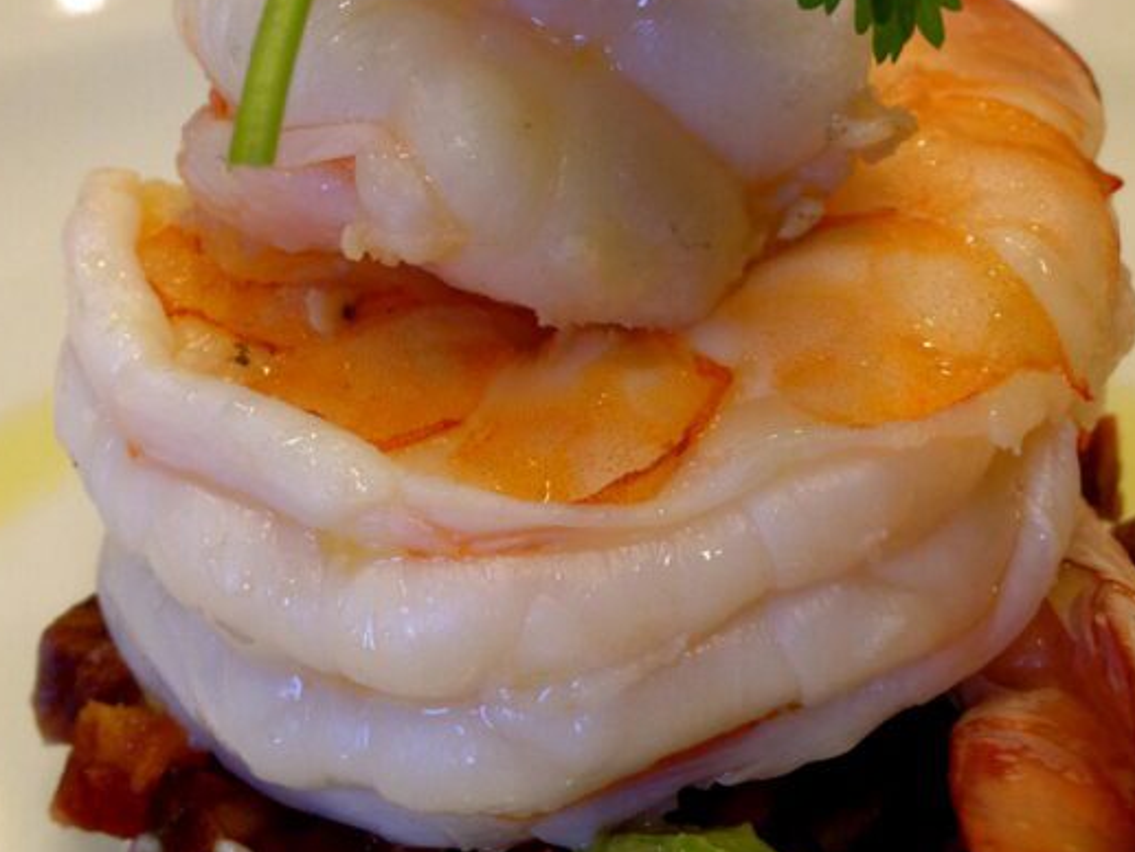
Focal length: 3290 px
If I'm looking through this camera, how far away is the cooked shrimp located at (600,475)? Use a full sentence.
The cooked shrimp located at (600,475) sits 191 millimeters from the camera.
